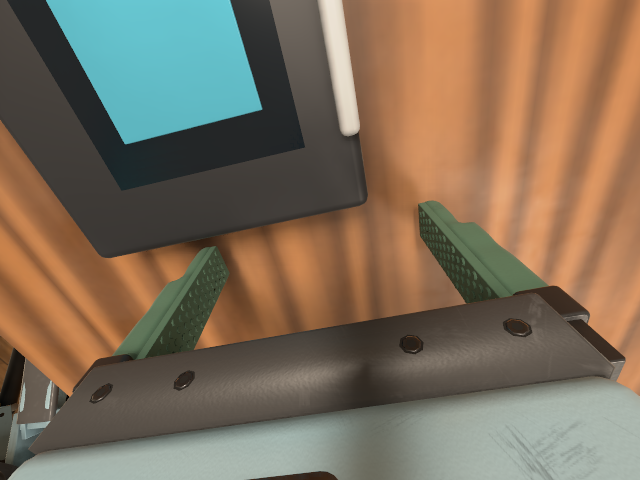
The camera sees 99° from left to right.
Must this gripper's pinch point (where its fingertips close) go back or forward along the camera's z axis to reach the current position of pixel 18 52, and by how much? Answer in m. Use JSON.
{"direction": "back", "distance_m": 0.056}

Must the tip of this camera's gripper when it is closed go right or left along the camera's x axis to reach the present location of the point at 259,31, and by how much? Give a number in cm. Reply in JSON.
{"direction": "left", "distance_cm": 1.9}

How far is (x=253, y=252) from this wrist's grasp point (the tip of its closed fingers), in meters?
0.044

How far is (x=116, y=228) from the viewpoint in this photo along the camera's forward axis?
0.430 ft

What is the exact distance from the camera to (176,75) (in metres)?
0.100

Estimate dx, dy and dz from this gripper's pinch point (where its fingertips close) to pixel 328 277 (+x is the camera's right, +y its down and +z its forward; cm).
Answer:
(0.7, 2.4, 2.6)

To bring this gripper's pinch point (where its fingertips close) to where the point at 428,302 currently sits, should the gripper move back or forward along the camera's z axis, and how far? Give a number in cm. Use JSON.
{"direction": "forward", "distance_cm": 3.7}

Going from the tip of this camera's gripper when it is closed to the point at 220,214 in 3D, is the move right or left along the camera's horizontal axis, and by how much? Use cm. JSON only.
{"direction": "left", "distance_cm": 4.5}

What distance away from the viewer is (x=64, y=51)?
0.318 feet

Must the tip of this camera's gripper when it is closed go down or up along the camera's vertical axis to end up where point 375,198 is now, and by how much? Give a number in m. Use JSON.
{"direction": "up", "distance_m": 0.023}

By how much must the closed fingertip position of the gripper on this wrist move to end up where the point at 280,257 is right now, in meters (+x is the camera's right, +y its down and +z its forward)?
(-0.023, 0.011, 0.019)

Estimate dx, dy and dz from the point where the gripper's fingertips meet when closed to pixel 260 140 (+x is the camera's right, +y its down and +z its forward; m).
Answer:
(-0.023, -0.041, -0.041)

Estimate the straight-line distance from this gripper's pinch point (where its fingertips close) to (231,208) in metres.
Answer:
0.050

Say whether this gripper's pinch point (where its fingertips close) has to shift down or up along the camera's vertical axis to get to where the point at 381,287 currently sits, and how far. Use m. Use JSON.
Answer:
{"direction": "down", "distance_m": 0.031}

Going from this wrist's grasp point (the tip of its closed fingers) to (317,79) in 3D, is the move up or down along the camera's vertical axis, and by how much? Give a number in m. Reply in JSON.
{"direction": "up", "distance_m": 0.059}

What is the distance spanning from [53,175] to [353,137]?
12.9 cm

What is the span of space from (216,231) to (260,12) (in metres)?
0.088

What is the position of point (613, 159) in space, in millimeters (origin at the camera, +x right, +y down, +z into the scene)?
(152, -42, 143)

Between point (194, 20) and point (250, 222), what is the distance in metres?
0.076

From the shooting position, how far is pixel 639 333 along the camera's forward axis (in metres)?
0.206
